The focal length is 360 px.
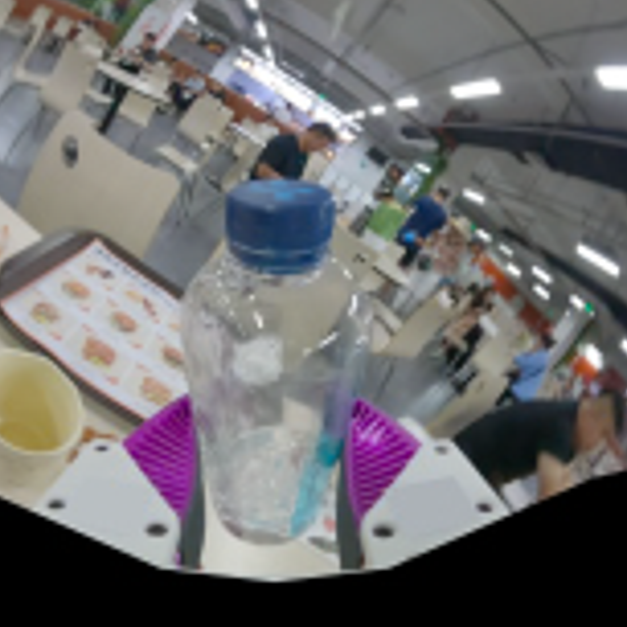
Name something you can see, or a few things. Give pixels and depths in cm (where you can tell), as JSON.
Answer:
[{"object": "pale yellow-green cup", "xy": [26, 407], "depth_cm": 23.1}, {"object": "clear plastic water bottle", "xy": [260, 374]}, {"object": "tray", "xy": [96, 313], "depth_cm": 42.2}]

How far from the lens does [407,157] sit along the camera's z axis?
24.562 feet

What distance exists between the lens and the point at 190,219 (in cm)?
285.6

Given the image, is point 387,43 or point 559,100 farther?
point 387,43

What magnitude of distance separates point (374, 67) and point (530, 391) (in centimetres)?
586.8

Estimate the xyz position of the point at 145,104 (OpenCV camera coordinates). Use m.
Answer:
(-1.562, -1.924, 2.664)

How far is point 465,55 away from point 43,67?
573.2 cm

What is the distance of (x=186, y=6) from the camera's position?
173.55 inches

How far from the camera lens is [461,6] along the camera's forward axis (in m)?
2.366

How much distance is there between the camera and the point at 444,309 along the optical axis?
1.928 meters

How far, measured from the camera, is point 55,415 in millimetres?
237

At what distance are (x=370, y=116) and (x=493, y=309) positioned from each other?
5.096 meters

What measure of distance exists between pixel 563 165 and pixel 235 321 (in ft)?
15.312

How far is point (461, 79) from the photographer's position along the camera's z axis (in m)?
3.957

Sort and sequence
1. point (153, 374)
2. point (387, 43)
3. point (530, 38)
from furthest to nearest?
point (387, 43) > point (530, 38) > point (153, 374)

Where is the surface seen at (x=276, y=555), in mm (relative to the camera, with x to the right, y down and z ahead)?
(-33, 285, 341)

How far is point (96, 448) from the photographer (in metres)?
0.086

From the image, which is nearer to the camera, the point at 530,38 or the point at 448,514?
the point at 448,514
